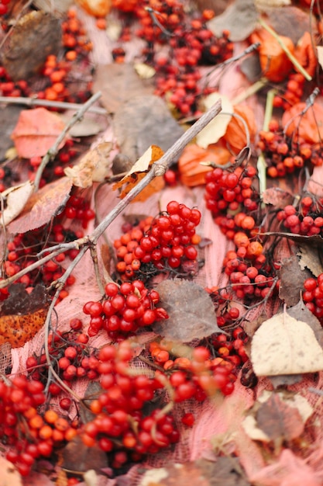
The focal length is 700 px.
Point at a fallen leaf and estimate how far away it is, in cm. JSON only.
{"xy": [145, 126], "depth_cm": 54.3}
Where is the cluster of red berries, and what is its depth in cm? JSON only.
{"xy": [126, 411], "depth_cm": 42.8}
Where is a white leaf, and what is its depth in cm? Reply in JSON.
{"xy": [216, 122], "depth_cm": 53.1}
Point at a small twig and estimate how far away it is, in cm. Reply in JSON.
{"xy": [62, 137], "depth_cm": 52.7}
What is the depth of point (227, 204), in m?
0.517
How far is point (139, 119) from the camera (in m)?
0.546
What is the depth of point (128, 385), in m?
0.424
